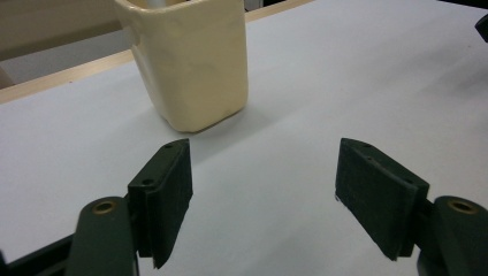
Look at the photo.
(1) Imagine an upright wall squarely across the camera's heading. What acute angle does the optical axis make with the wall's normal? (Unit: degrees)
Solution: 44 deg
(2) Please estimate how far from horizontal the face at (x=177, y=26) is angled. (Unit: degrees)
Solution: 88 deg
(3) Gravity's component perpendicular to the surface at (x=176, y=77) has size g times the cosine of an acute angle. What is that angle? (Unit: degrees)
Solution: 90 deg
